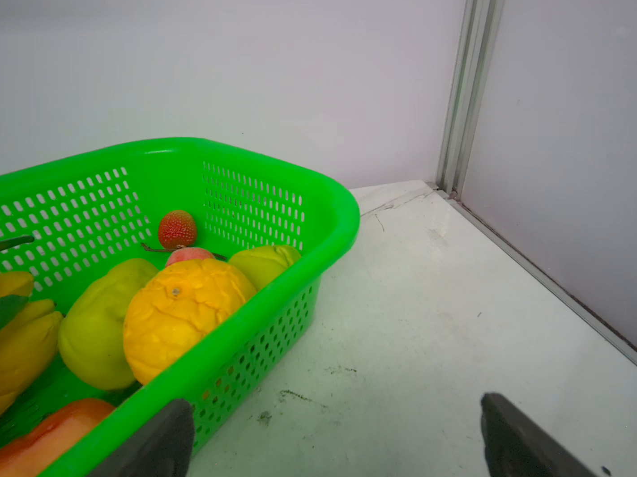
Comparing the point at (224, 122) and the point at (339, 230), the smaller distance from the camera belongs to the point at (339, 230).
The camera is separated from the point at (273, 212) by 26.3 cm.
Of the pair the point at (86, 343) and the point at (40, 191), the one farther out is the point at (40, 191).
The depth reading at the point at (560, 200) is 30.6 cm.
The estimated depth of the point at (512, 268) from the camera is 29.1 cm.
